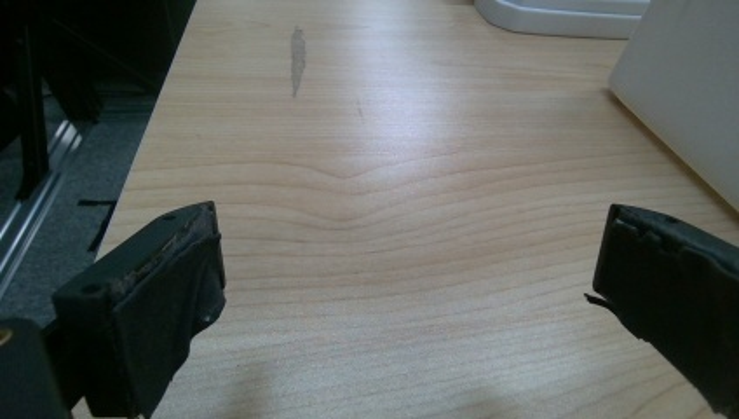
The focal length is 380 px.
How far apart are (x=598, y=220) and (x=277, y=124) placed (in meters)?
0.159

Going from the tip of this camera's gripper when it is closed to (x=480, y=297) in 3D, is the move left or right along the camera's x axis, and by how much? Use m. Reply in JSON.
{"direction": "right", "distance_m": 0.030}

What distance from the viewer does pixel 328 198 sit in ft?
0.527

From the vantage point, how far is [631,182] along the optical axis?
19.0cm

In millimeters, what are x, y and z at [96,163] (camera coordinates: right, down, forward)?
(-692, -118, 952)

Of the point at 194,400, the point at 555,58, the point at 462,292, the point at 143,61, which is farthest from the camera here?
the point at 143,61

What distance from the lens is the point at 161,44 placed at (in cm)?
92.0

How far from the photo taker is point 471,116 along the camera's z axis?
215 mm

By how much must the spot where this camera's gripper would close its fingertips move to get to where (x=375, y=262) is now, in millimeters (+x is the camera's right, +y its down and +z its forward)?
(-7, 12, 28)

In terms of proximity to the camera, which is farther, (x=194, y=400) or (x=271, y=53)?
(x=271, y=53)

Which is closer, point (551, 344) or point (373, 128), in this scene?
point (551, 344)

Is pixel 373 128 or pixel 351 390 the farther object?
pixel 373 128

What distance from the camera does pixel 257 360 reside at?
113mm

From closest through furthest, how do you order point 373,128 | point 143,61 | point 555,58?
point 373,128 → point 555,58 → point 143,61

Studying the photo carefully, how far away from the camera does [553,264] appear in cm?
14.9

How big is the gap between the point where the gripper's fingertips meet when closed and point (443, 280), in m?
0.036

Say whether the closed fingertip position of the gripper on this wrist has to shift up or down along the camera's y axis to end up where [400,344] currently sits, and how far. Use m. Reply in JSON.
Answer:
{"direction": "down", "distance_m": 0.036}

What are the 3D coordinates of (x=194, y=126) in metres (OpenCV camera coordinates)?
(-0.086, -0.041, 0.185)

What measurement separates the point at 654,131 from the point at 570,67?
83 mm

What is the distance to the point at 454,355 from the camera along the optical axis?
0.121 m

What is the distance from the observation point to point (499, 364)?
120 millimetres

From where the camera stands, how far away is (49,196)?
86.5 cm

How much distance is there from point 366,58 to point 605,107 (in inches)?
6.12

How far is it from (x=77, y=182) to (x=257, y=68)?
93.0 centimetres

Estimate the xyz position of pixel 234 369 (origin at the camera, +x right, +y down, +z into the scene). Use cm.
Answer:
(-4.0, 4.7, 11.1)

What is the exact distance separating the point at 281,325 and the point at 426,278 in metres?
0.053
